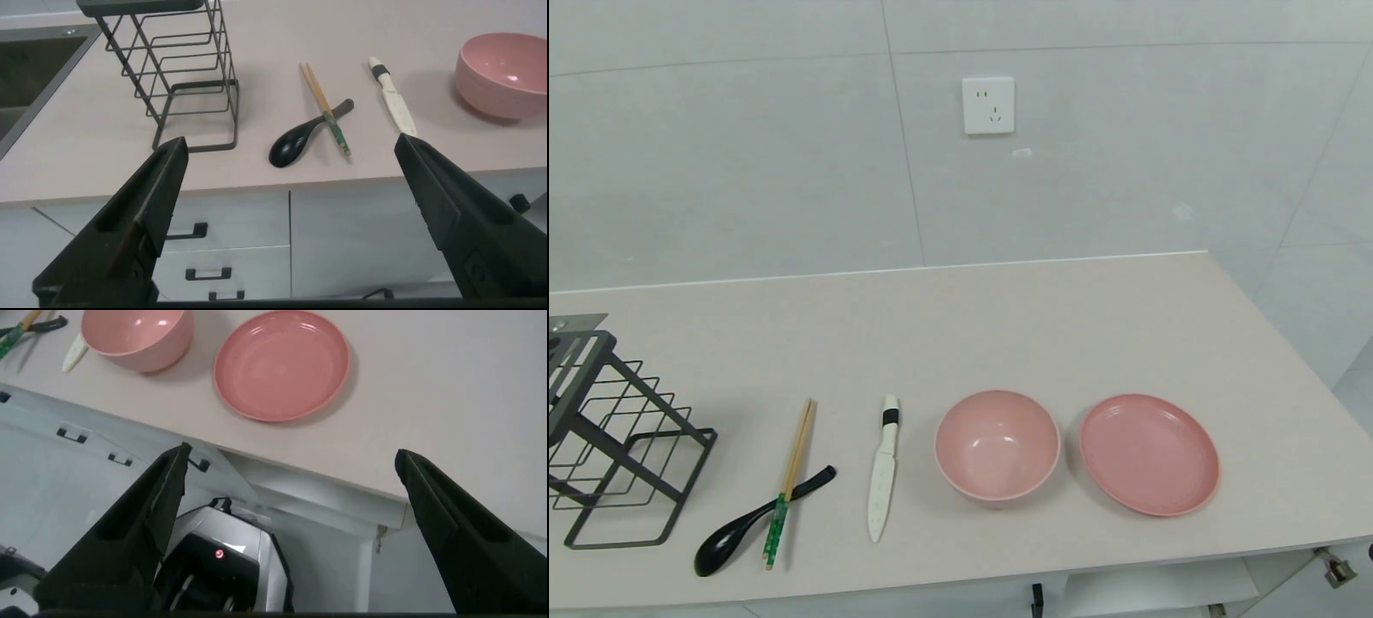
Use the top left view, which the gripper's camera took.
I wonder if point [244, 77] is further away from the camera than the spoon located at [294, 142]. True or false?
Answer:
true
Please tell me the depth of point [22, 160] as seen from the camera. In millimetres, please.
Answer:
375 mm
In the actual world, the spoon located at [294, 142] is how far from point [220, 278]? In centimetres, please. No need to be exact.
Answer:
43 cm
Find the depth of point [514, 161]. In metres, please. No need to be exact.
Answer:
0.34 m
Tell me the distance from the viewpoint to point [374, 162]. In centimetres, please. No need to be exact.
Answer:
35 cm
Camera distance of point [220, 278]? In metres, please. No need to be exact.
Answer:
0.63 m
